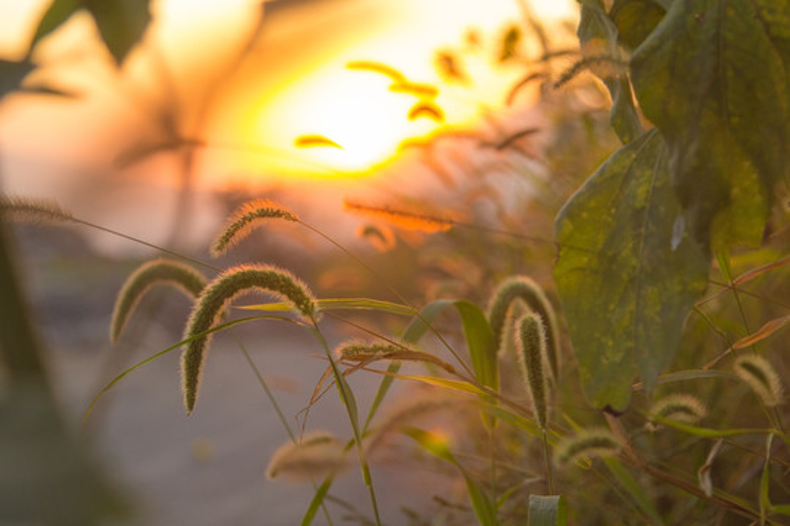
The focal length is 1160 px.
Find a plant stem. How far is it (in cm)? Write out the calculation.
Position in the image: (547, 463)
Edges: (543, 430), (552, 494)
Apparent span = √((552 - 543)² + (494 - 430)²) = 65 px
Actual span ≈ 2.6 cm
Distance from the camera = focal length · actual span / apparent span = 1160 · 2.6 / 65 = 46.4 cm
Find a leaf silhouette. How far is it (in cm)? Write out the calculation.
Position in the image: (625, 271)
Edges: (616, 408), (634, 142)
Apparent span = √((634 - 616)² + (408 - 142)²) = 267 px
Actual span ≈ 10.8 cm
Distance from the camera = focal length · actual span / apparent span = 1160 · 10.8 / 267 = 46.9 cm
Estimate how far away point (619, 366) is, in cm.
45.3
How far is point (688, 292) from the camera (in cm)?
44.5
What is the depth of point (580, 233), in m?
0.482
